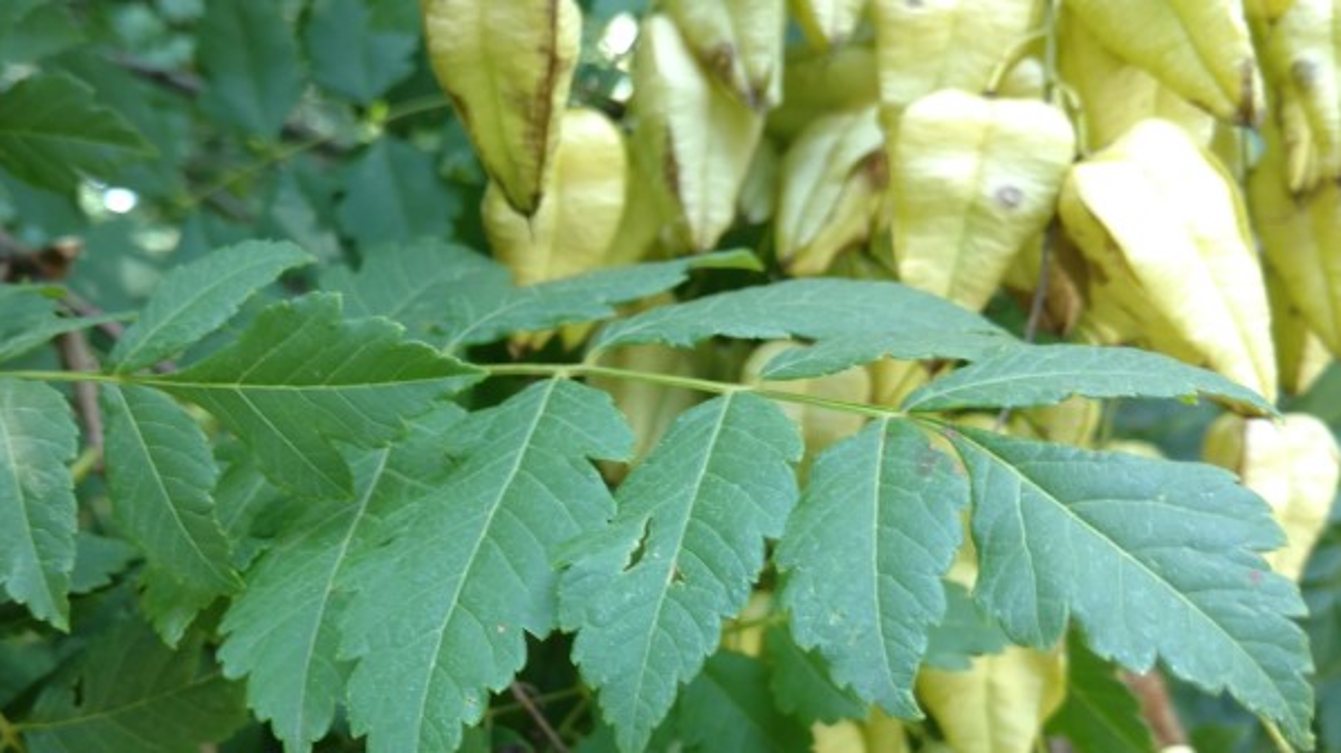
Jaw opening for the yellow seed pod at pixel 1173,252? about 0.030 meters
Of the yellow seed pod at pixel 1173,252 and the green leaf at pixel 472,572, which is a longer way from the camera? the yellow seed pod
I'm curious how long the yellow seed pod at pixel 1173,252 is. about 0.050 meters
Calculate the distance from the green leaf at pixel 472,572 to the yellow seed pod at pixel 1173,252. about 0.140 meters
